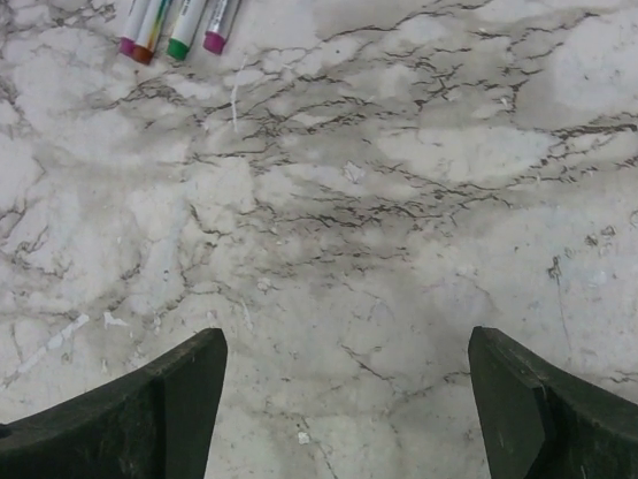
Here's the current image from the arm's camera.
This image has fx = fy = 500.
Prompt: Which way must you shift to be aligned with the magenta cap at (214, 45): left or right?
A. right
B. left
Response: B

Prompt: Q: lateral offset of the green cap at (176, 51) from the end effector's fingertips.
A. right 97 mm
B. left 97 mm
Response: B

Prompt: if the hand moves 370 mm straight ahead, does it still fall short of the magenta cap at (214, 45)
A. Yes
B. No
Response: B

